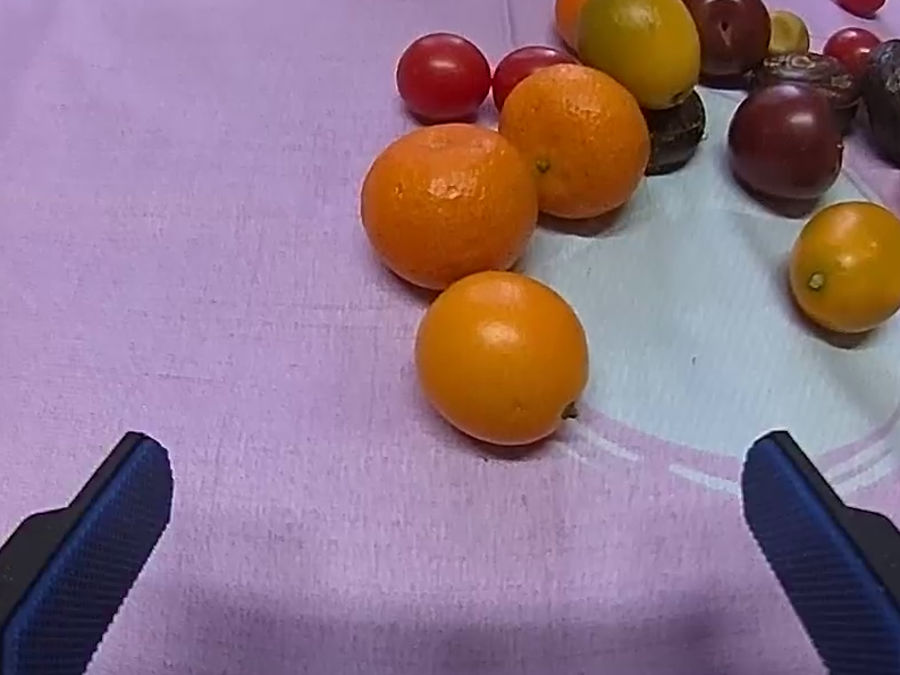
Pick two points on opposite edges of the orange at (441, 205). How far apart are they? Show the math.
Real size ~ 4.4 cm
Opposite edges: (366, 230), (531, 176)
Apparent size = sqrt((531 - 366)**2 + (230 - 176)**2) = 174 px
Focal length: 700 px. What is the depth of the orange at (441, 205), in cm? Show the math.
Distance from the camera = focal length * real size / apparent size = 700 * 4.4 / 174 = 17.7 cm
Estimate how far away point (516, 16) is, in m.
0.276
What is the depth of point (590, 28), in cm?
19.6
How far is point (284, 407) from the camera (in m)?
0.165
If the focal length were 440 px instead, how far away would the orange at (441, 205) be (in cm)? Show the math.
Distance from the camera = focal length * real size / apparent size = 440 * 4.4 / 174 = 11.1 cm
